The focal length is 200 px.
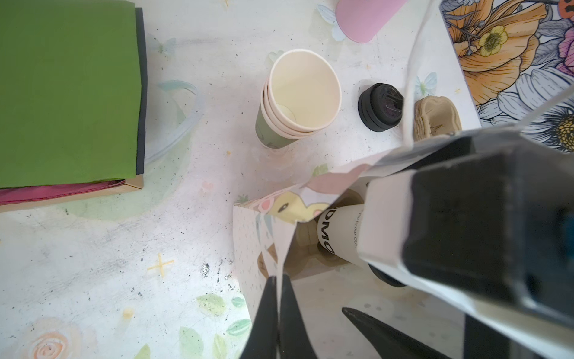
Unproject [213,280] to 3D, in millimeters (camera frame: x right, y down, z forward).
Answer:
(-109, 138, 300)

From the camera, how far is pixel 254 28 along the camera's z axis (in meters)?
0.37

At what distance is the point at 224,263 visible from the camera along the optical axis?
0.31 metres

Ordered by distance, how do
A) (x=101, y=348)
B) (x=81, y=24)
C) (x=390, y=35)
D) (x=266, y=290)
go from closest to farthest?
(x=266, y=290) → (x=81, y=24) → (x=101, y=348) → (x=390, y=35)

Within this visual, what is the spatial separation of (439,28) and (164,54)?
0.68m

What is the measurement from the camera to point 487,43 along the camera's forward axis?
0.56 m

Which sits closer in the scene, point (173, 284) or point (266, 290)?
point (266, 290)

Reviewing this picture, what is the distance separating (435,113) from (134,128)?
0.55 meters

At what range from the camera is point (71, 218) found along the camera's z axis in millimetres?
251

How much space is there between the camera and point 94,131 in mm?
221

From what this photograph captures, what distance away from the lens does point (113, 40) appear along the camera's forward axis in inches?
8.92

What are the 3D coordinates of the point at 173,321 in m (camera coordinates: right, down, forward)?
(-0.157, 0.181, 0.278)

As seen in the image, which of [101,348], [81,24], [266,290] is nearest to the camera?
[266,290]

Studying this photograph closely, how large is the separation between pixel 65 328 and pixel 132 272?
0.277 feet

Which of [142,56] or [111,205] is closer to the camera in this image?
[142,56]

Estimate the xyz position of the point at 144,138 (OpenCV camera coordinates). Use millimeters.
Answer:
(-168, -45, 230)

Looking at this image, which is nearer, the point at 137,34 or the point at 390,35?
the point at 137,34

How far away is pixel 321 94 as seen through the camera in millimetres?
255

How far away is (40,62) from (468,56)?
36.21 inches

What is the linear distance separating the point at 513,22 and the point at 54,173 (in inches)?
36.90

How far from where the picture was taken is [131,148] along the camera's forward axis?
224 mm

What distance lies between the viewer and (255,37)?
1.198 ft

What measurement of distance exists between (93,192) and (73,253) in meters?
0.09
